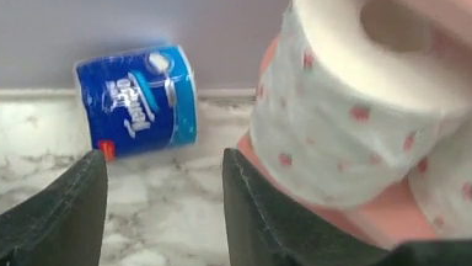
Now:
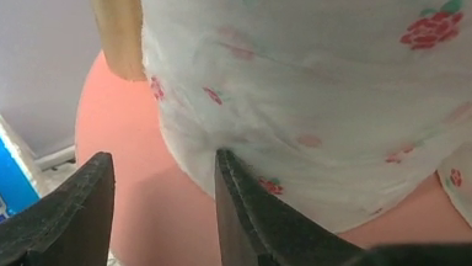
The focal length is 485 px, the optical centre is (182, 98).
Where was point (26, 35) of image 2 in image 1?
[216, 9]
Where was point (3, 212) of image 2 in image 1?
[174, 106]
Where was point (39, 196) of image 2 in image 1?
[195, 104]
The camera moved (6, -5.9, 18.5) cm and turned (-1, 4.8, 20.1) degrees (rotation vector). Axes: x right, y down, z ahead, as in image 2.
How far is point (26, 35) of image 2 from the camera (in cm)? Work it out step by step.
Match in image 1: (216, 9)
Lens distortion: small
Without the rotation = (216, 9) rotated by (1, -4.8, -20.1) degrees = (142, 1)
Disparity in x = 142 - 26 = 116 px
Pixels from centre = 142 - 182 = -40 px
Depth = (focal length · move right - pixels from centre · move ahead) / disparity = (485 · 6 - (-40) · 18.5) / 116 = (2910 - (-740)) / 116 = 3650 / 116 = 31.5 cm
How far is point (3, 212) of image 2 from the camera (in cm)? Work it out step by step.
Match in image 1: (174, 106)
Lens distortion: small
Without the rotation = (174, 106) rotated by (1, -4.8, -20.1) degrees = (136, 107)
Disparity in x = 136 - 3 = 133 px
Pixels from centre = 136 - 182 = -46 px
Depth = (focal length · move right - pixels from centre · move ahead) / disparity = (485 · 6 - (-46) · 18.5) / 133 = (2910 - (-851)) / 133 = 3761 / 133 = 28.3 cm
